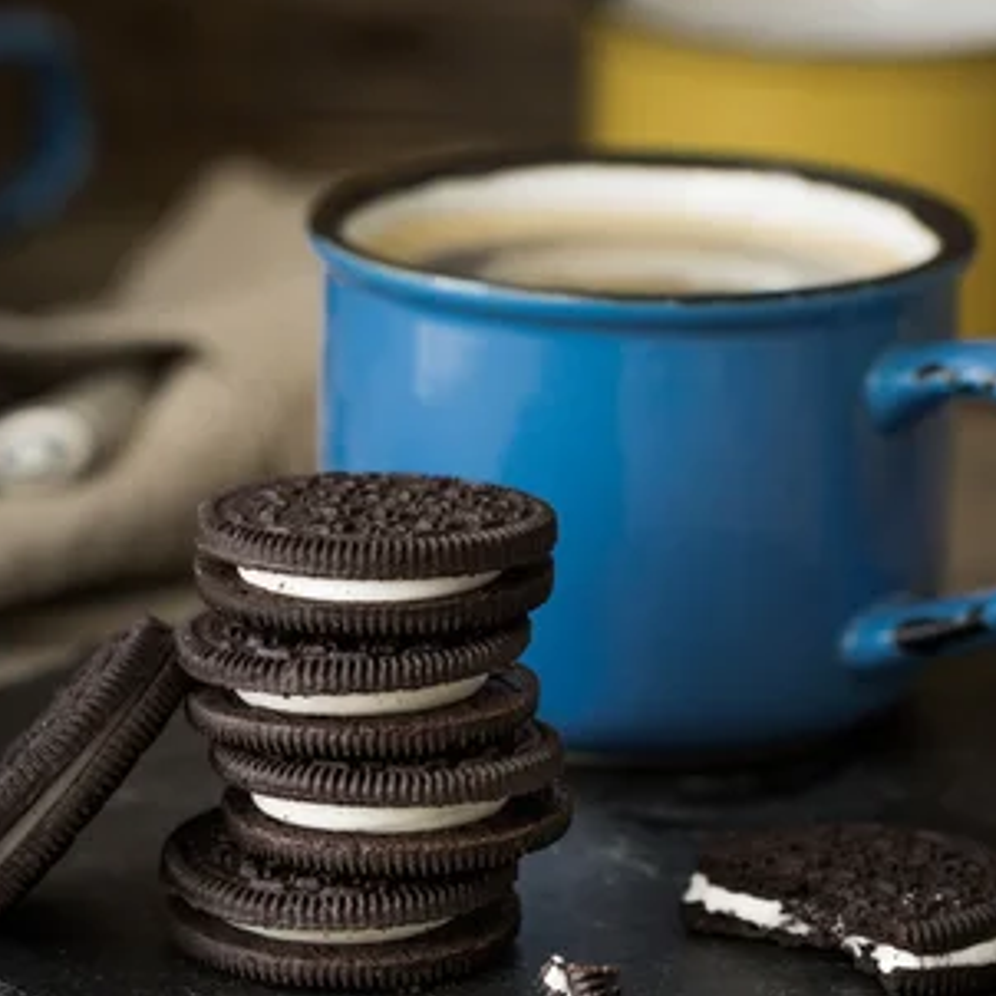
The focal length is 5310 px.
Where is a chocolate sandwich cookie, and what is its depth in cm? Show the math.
Position in the image: (328, 918)
Edges: (169, 898), (509, 944)
Size in pixels = √((509 − 169)² + (944 − 898)²) = 343 px
Actual size ≈ 4.3 cm
Distance = focal length × actual size ÷ size in pixels = 5310 × 4.3 ÷ 343 = 66.6 cm
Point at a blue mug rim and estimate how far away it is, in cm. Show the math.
Position in the image: (624, 305)
Edges: (308, 225), (974, 245)
Size in pixels = √((974 − 308)² + (245 − 225)²) = 666 px
Actual size ≈ 9.5 cm
Distance = focal length × actual size ÷ size in pixels = 5310 × 9.5 ÷ 666 = 75.7 cm
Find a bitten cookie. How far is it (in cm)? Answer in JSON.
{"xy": [872, 902], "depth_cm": 67.5}
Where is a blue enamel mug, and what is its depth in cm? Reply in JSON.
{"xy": [710, 423], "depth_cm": 72.8}
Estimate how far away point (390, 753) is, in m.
0.658
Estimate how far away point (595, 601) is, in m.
0.730
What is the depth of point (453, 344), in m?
0.734
